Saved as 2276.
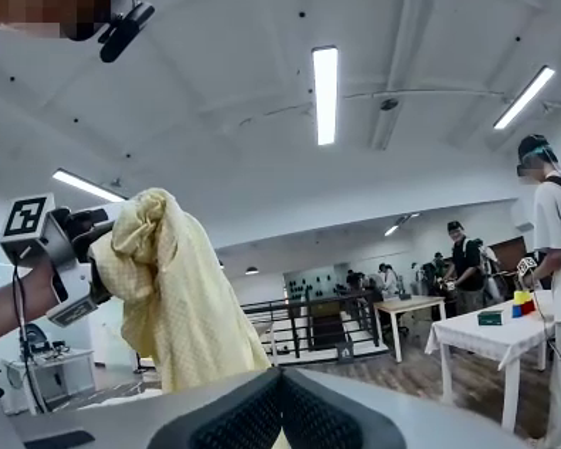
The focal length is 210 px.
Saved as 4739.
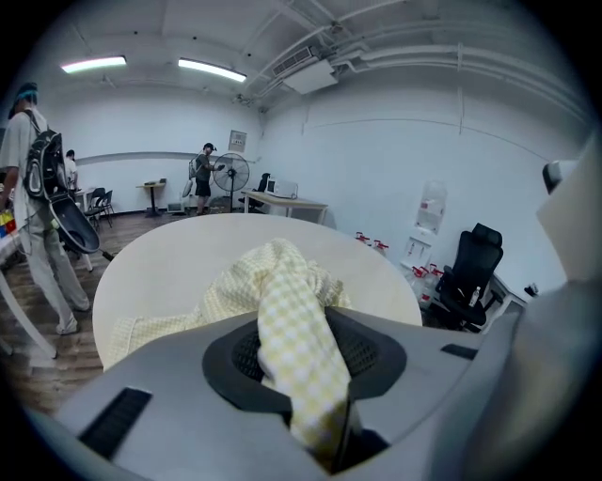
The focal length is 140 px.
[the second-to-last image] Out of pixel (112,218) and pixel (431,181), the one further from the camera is pixel (431,181).
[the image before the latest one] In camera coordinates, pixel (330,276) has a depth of 6.03 m.
